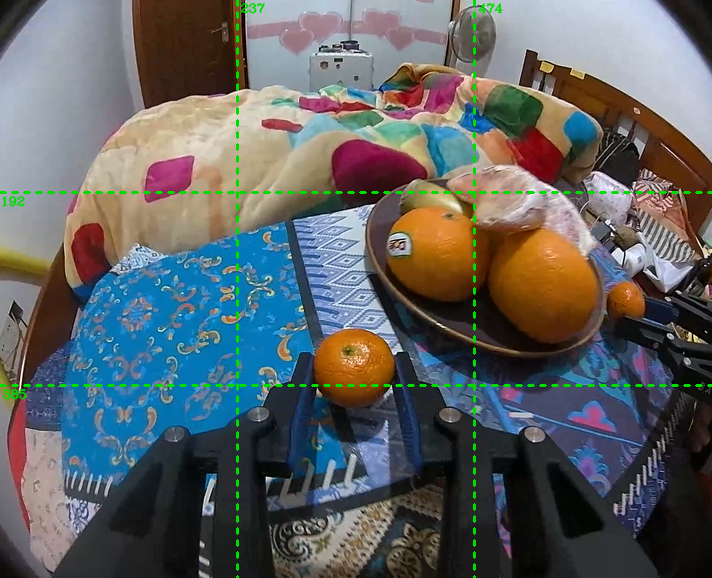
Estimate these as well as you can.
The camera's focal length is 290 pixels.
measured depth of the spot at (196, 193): 13.9 in
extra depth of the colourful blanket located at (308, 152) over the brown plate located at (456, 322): 8.5 in
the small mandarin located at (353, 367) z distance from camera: 4.2 in
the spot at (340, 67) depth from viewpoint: 48.2 in
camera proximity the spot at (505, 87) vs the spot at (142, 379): the spot at (142, 379)
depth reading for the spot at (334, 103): 29.3 in
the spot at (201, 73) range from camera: 61.5 in
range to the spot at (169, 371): 5.5 in
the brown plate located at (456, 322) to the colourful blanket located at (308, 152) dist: 12.8 in
